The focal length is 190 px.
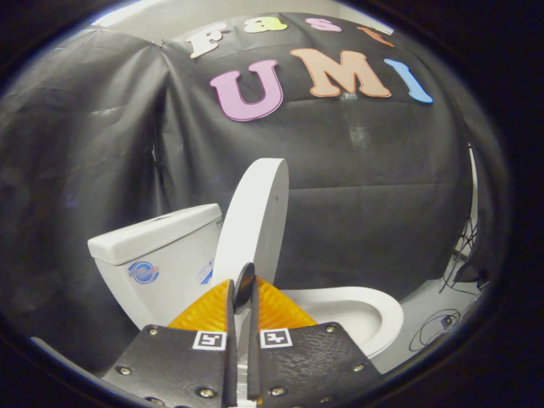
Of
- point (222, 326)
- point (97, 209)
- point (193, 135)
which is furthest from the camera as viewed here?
point (193, 135)

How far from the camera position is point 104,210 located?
1.230 ft

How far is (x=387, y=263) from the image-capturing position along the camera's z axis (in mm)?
505

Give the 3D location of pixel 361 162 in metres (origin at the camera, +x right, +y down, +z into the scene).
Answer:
(0.249, -0.131, 0.459)

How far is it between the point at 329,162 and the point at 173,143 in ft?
1.66

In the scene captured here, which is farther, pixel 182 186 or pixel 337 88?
pixel 182 186

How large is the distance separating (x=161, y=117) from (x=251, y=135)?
14.29 inches

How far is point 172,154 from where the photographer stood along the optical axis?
55.1 centimetres

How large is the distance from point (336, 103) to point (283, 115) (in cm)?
16.3

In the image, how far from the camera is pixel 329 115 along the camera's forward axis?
446mm

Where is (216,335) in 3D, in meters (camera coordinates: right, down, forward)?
(-0.023, 0.069, 0.061)

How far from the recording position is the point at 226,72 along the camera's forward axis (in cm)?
46.6

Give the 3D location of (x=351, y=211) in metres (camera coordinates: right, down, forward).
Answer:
(0.226, 0.023, 0.498)

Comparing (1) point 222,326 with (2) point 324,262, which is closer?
(1) point 222,326

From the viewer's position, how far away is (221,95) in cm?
49.2

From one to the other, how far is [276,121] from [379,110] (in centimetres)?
31.3

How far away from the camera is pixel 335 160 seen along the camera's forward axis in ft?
1.55

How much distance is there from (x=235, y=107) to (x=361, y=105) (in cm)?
37.6

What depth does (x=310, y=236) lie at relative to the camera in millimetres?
541

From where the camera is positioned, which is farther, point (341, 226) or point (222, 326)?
point (341, 226)

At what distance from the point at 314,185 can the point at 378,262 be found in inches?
14.15

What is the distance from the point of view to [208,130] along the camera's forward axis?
0.53 m

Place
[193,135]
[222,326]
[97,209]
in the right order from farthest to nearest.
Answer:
[193,135]
[97,209]
[222,326]
